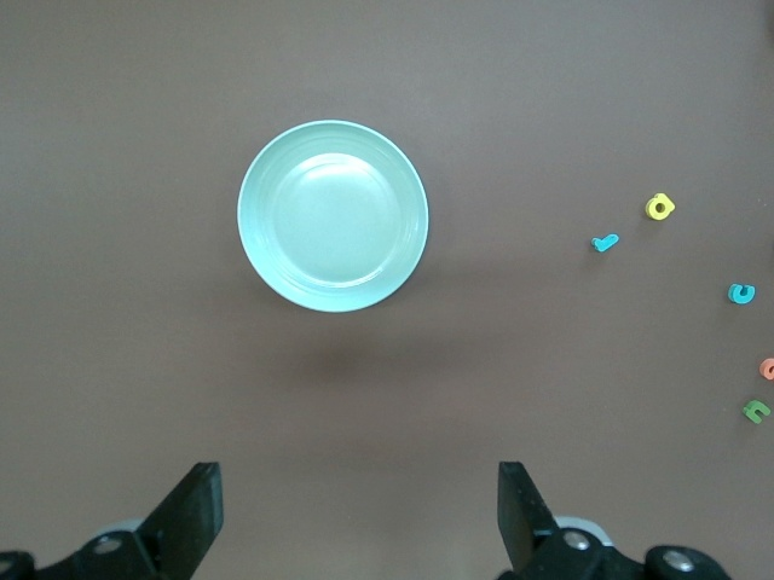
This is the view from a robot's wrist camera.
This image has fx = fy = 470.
> The green plate width, in centimetres?
approx. 19.6 centimetres
